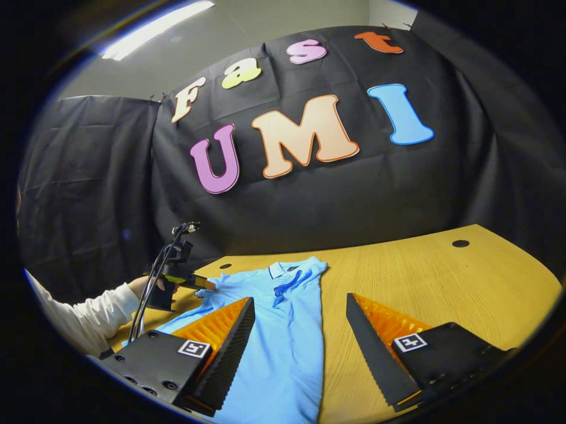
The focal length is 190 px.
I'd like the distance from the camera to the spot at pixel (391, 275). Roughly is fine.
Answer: 35cm
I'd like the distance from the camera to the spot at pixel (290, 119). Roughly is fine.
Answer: 65cm
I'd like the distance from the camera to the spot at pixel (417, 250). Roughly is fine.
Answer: 42cm
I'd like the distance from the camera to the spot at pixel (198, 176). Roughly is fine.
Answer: 81cm
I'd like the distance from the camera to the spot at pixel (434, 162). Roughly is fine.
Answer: 47cm
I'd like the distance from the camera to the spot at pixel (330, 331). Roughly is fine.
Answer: 24cm
